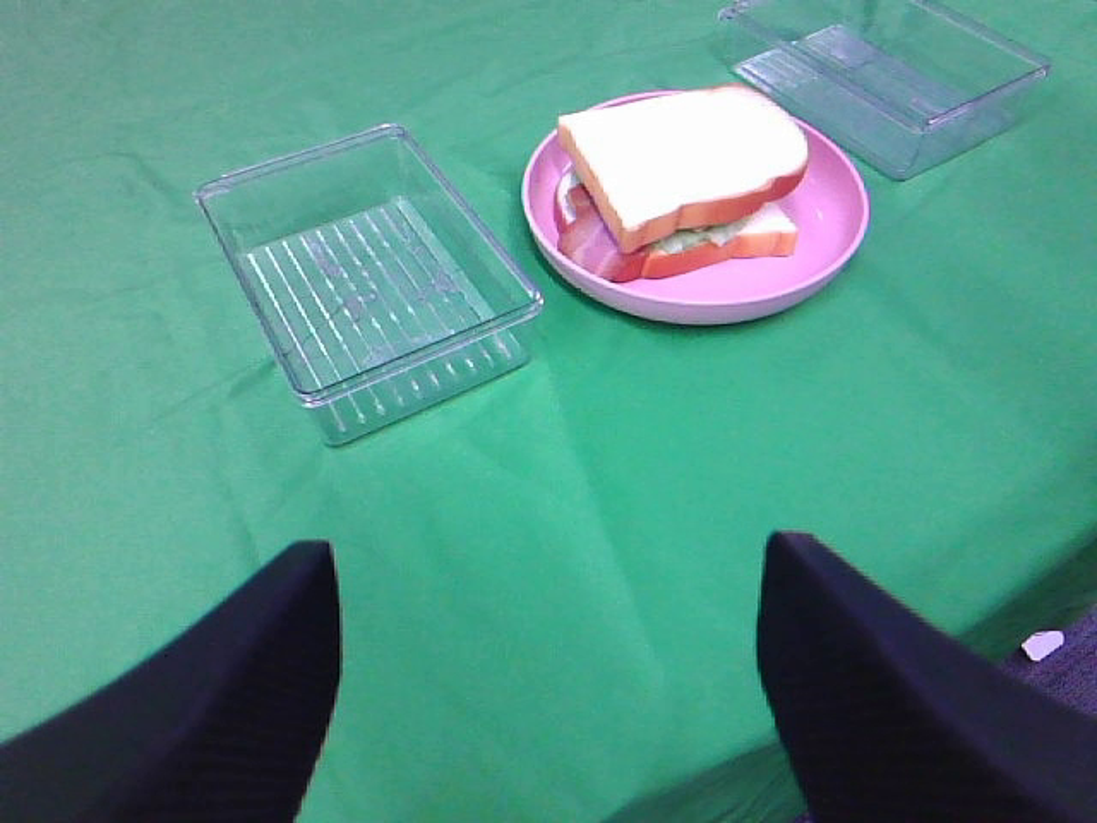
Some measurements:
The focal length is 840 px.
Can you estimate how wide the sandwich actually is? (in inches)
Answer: About 5.9 inches
